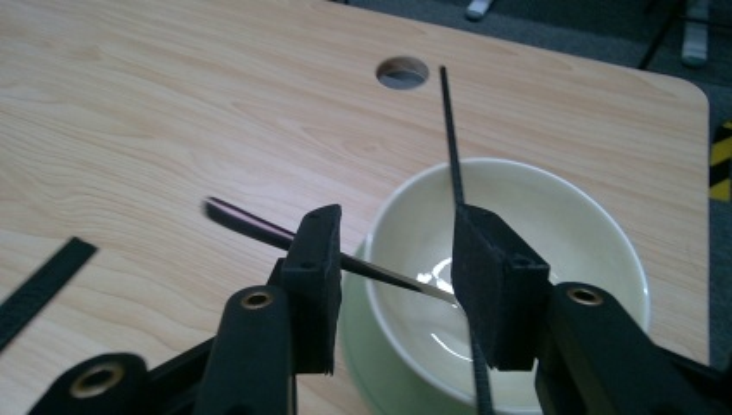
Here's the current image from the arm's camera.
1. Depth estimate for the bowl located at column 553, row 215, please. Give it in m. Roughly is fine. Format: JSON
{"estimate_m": 0.20}
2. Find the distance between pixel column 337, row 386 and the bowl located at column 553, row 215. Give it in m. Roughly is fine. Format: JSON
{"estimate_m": 0.15}
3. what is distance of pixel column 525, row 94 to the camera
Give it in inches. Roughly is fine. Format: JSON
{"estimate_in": 13}
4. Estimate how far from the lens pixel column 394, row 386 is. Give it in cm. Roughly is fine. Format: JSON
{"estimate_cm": 20}
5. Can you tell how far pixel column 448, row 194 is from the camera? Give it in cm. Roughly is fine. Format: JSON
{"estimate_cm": 21}
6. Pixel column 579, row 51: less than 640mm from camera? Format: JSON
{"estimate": false}
